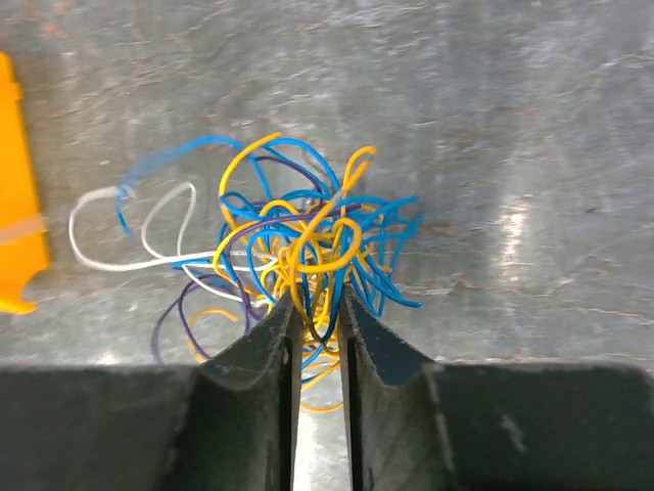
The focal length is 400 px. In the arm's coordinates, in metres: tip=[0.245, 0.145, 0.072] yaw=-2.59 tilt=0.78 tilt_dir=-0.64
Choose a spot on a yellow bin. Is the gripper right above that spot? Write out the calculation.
Yellow bin: pixel (24, 250)
Where the gripper would land: (361, 262)
Error right in the image ≈ -0.227 m
Error up in the image ≈ -0.002 m
Image right, in the arm's axes = (cos(yaw), sin(yaw)) = (cos(-2.59), sin(-2.59)) = (-0.852, -0.524)
Image up, in the arm's axes = (-sin(yaw), cos(yaw)) = (0.524, -0.852)
Move = error right × image right + error up × image up = -0.227 × (-0.852, -0.524) + (-0.002) × (0.524, -0.852) = (0.192, 0.121) m
New position = tip + move = (0.245, 0.145) + (0.192, 0.121) = (0.437, 0.266) m
Distance to move = √(0.192² + 0.121²) = 0.227 m
Lined up (within 0.02 m)? 0.227 ≥ 0.02, so no
